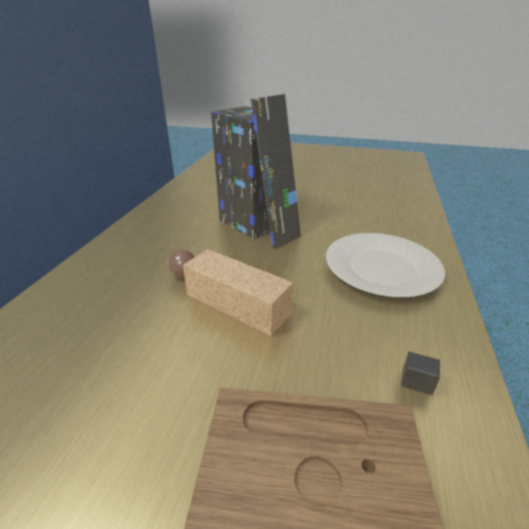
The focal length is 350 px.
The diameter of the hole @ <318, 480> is 0.036 meters.
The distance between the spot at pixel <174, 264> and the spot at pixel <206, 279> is 0.073 meters.
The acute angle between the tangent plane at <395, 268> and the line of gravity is 90 deg.
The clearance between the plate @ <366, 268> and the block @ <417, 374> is 0.103 meters.
